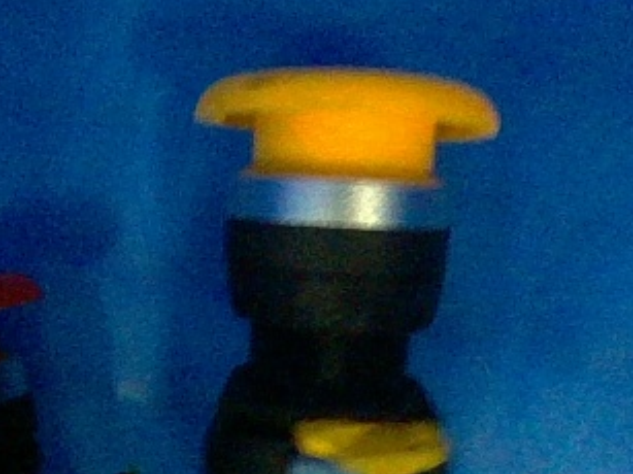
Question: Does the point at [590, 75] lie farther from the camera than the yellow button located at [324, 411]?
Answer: Yes

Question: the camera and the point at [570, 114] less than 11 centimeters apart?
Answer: No

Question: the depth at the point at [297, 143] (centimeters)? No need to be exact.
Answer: 11 centimeters

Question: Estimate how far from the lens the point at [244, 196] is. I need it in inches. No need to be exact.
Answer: 4 inches

